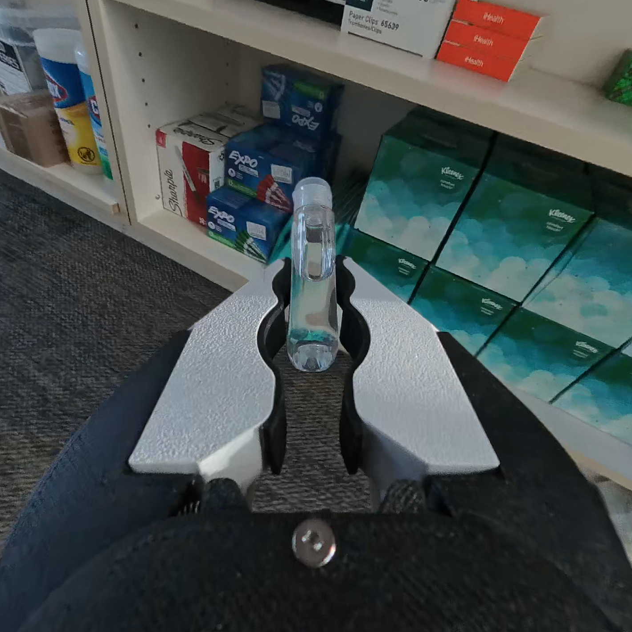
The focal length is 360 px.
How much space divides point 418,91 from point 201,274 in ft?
1.733

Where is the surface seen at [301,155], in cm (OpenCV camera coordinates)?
(-2.3, -25.6, 55.2)

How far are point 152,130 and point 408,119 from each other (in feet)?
1.291

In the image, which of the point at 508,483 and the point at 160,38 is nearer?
the point at 508,483

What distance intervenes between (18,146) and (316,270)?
2.609 feet

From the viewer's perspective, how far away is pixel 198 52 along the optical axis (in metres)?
0.550

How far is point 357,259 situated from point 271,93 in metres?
0.338

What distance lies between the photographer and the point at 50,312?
0.595 meters

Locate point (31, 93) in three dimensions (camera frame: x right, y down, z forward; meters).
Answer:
(-0.522, -0.411, 0.630)

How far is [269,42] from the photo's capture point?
0.341 meters

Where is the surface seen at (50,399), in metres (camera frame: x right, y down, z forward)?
(-0.368, 0.113, 0.504)

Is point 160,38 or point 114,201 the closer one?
point 160,38

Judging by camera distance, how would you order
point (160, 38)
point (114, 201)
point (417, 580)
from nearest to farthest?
point (417, 580)
point (160, 38)
point (114, 201)

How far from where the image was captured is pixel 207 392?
7.8cm

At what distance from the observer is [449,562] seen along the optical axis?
0.050 meters

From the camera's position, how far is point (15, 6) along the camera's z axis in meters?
0.662

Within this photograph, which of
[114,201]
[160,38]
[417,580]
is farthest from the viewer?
[114,201]

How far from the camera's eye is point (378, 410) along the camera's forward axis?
74 mm

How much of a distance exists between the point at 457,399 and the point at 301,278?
0.067 meters

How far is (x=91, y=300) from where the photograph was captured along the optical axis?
0.626m

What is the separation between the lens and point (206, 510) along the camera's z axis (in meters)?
0.058

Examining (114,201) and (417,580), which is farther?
(114,201)

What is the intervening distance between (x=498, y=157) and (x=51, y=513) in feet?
1.603
